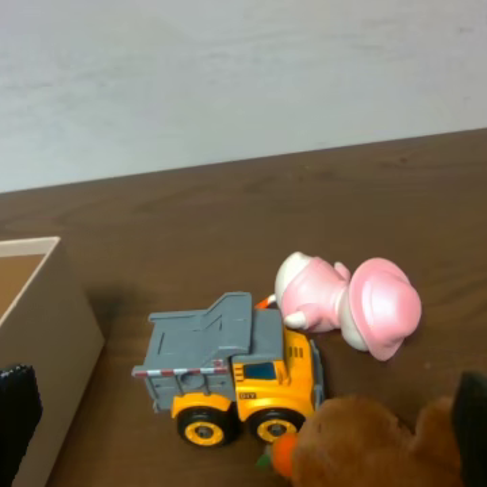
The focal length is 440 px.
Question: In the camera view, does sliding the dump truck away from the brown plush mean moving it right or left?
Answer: Left

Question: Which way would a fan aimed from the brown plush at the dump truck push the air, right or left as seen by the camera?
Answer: Left

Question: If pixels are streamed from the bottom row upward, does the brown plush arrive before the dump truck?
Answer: Yes

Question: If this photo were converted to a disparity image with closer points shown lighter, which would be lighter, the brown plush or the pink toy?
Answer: The brown plush

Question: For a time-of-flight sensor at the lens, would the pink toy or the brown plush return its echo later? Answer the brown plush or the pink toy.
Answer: The pink toy

